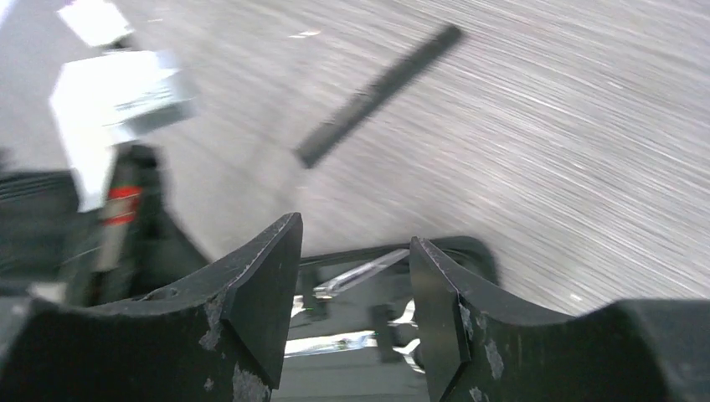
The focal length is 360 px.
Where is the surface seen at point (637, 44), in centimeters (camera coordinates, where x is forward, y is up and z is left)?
(25.6, 11.2, -20.0)

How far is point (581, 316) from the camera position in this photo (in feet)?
0.130

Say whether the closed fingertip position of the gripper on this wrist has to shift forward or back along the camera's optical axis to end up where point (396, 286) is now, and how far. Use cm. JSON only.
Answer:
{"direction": "forward", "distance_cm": 12.4}

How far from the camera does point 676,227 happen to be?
0.758 ft

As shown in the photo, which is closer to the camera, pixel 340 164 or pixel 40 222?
pixel 40 222

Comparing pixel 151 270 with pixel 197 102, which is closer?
pixel 151 270

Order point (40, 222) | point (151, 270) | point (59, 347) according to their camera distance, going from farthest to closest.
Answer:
1. point (151, 270)
2. point (40, 222)
3. point (59, 347)

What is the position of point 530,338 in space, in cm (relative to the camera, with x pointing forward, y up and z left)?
(4.7, -1.8, -2.2)

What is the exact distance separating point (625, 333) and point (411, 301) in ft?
0.784

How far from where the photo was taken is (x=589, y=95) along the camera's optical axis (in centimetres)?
25.9

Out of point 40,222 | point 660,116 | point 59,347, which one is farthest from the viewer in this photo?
point 660,116

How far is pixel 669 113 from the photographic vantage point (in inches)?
9.55

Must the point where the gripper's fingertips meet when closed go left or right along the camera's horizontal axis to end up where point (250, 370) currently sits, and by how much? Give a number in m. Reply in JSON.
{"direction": "left", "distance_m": 0.023}

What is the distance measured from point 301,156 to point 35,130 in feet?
1.136

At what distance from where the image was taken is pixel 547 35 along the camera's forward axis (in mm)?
274

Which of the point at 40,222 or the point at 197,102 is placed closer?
the point at 40,222

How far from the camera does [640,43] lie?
10.05 inches

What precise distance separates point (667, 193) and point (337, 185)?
0.230m

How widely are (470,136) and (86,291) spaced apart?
261 mm

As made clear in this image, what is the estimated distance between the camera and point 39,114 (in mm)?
421

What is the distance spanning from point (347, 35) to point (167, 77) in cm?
20.2

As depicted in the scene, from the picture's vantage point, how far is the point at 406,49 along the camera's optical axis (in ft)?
0.997

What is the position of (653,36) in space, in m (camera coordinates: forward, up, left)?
(0.254, 0.117, -0.210)

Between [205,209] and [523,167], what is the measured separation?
0.274 meters

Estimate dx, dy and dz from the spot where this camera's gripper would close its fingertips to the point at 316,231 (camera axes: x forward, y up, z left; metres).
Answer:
(0.151, -0.007, 0.031)

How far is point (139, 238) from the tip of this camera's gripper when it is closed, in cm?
12.0

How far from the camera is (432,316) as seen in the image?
10.0 centimetres
